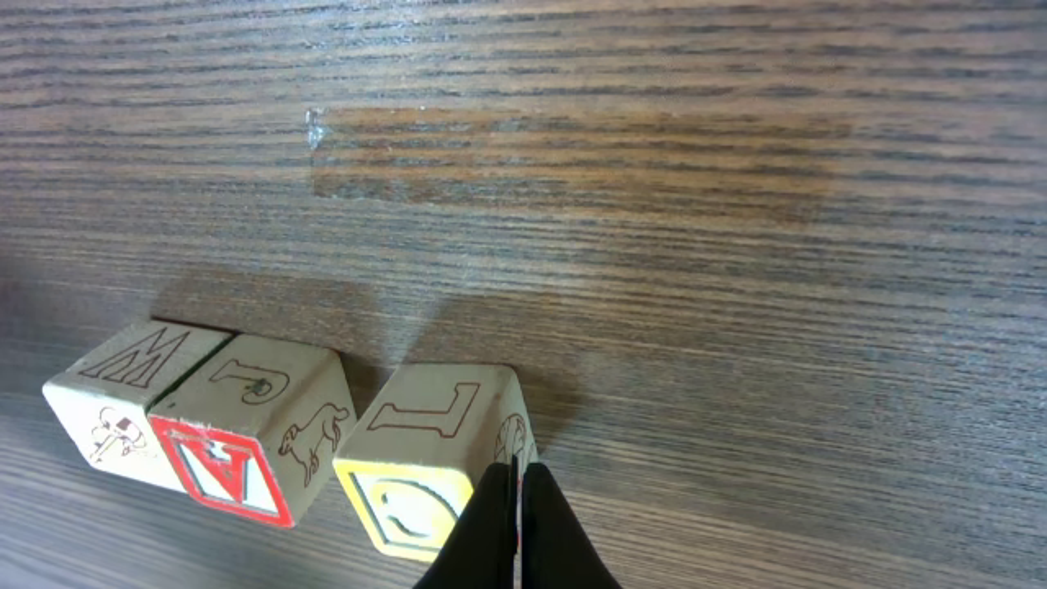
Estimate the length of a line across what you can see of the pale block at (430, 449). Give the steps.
Physical size ≈ 4.2 cm
Edge pixels: (360, 518), (512, 371)
Size in the image = √((512 - 360)² + (518 - 371)²) = 211 px
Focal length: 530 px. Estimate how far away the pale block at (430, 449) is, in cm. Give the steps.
Distance = focal length · physical size / size in the image = 530 · 4.2 / 211 = 10.5 cm
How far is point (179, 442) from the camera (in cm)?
11.4
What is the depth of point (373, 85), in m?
0.091
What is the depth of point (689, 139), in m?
0.082
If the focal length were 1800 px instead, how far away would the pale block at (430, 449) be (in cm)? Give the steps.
Distance = focal length · physical size / size in the image = 1800 · 4.2 / 211 = 35.8 cm
